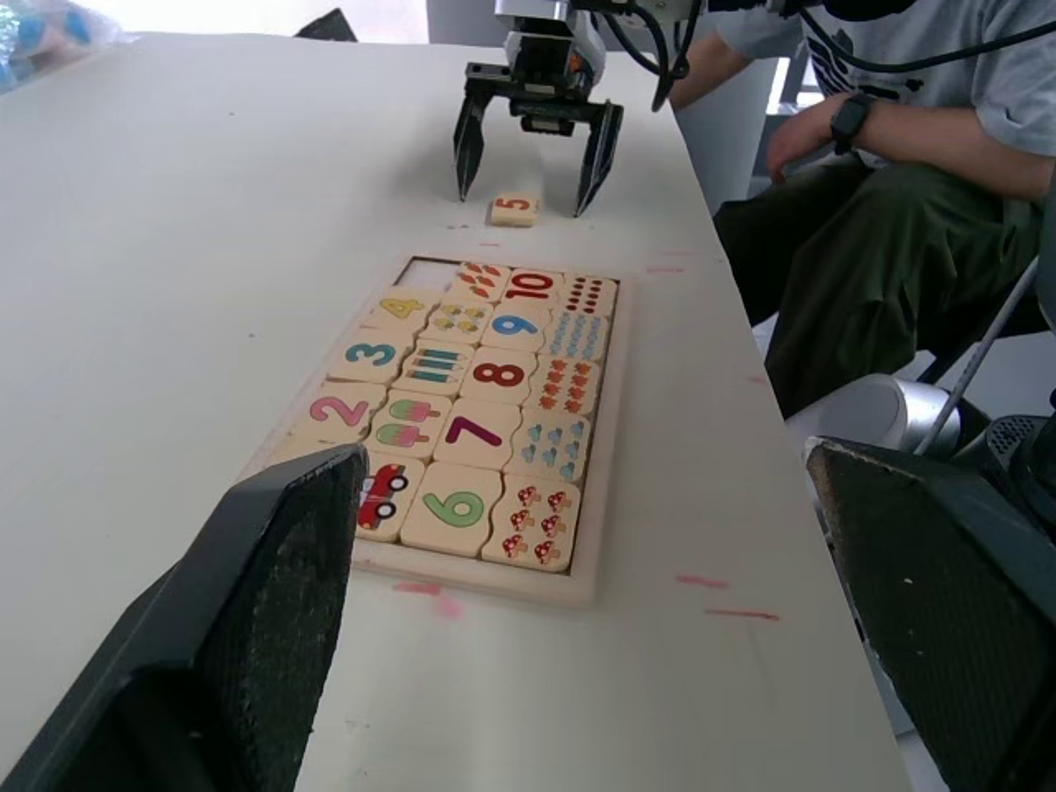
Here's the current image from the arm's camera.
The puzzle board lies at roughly 10.6 in from the camera.
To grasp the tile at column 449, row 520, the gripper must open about 1.0 in.
